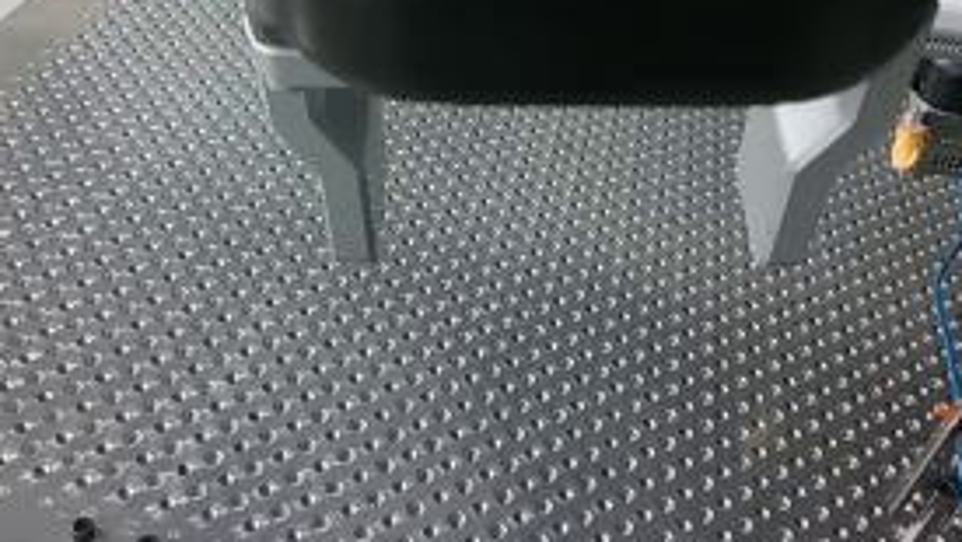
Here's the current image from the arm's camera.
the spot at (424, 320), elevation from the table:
0.000 meters.
